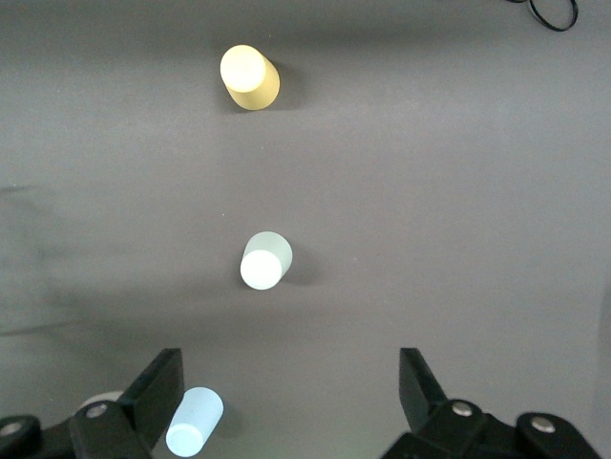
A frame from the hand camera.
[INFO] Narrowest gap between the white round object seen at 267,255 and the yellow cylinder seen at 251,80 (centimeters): 17.9
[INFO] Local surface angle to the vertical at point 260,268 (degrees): 89
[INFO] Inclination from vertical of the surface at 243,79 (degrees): 86
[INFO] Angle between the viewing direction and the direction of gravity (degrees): 10
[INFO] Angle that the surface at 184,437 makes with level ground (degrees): 1
